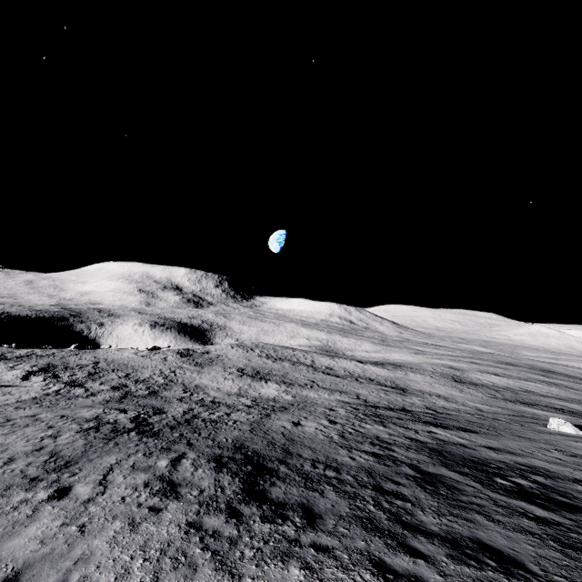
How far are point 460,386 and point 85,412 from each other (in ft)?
178

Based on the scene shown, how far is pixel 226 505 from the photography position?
7.68 metres

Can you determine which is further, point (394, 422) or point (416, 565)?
point (394, 422)

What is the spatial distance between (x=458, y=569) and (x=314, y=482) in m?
4.70

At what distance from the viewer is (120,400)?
74.0ft

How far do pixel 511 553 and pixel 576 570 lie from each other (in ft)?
3.58

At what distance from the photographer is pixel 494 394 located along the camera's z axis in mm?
46812

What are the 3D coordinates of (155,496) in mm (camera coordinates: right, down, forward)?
(-3655, 5538, 7824)

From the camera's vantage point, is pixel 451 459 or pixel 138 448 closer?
pixel 138 448

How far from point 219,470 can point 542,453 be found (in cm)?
1740

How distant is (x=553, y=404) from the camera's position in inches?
1752

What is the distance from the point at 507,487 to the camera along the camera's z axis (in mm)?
10391

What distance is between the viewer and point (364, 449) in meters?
13.7

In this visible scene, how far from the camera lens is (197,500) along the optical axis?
25.6 feet

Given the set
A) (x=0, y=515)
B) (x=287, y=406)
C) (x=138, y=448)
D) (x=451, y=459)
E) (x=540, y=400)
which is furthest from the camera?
(x=540, y=400)

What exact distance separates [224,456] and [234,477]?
81.1 inches

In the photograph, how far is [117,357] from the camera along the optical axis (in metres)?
42.6

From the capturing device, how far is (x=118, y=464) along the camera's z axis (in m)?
9.86

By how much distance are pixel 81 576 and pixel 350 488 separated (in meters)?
7.08

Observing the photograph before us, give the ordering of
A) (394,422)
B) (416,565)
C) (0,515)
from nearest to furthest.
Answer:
(416,565), (0,515), (394,422)

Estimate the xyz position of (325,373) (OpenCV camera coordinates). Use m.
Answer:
(5.74, 13.86, 49.00)

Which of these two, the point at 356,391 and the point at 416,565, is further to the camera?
the point at 356,391

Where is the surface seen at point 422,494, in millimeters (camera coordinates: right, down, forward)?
(4163, 6439, 9219)
